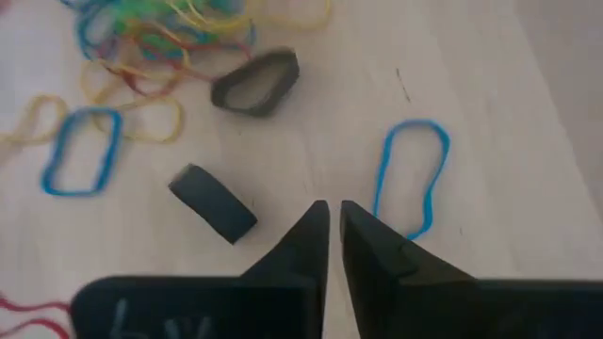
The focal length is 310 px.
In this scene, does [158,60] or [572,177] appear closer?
[572,177]

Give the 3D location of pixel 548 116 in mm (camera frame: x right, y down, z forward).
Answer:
(137, -29, 168)

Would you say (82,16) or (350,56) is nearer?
(350,56)

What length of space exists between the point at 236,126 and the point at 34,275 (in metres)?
0.164

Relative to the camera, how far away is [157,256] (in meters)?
0.188

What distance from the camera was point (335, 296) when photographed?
0.566 feet

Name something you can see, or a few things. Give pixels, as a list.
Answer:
- short black band (212,203)
- blue band (413,179)

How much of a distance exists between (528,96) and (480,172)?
0.051m

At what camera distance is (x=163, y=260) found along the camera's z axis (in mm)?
187

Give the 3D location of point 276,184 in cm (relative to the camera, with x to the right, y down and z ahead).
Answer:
(-1.4, 0.9, 18.3)

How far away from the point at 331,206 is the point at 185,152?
9.7 cm

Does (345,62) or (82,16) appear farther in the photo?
(82,16)

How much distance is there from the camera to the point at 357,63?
18.4cm

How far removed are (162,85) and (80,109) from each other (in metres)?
0.060

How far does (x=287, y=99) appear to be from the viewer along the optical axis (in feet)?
0.614

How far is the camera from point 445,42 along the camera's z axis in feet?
0.587

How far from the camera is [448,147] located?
172 millimetres

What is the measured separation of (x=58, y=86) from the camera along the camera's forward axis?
0.682 feet
